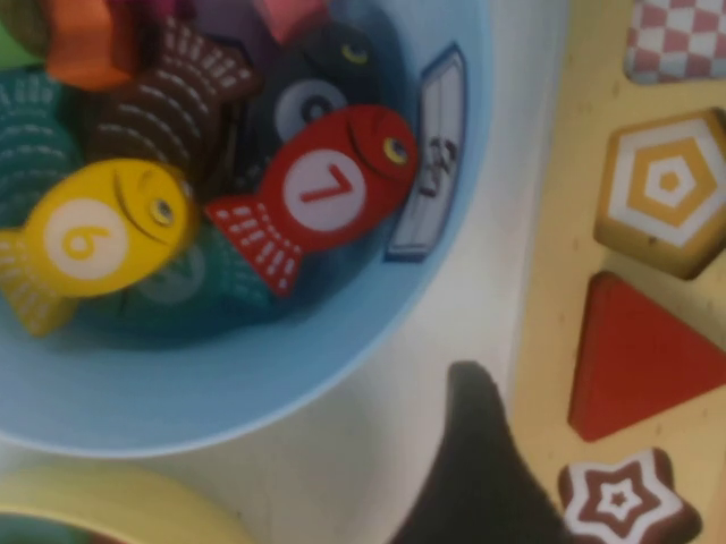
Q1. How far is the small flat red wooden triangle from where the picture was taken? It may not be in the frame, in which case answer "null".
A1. approx. 15.3 cm

